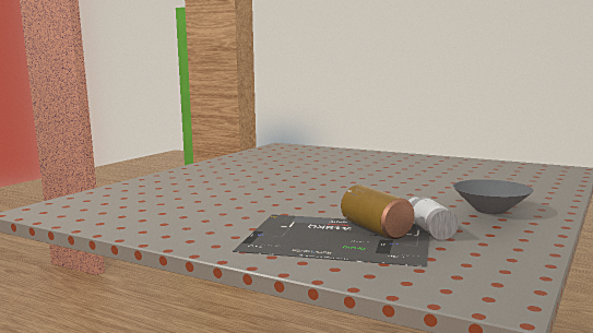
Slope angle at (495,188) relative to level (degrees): 45°
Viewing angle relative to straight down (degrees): 79°
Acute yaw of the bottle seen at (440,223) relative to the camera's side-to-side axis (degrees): 81°
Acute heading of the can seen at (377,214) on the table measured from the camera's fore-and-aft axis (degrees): 29°
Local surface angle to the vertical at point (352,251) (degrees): 90°
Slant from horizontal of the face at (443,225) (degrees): 90°
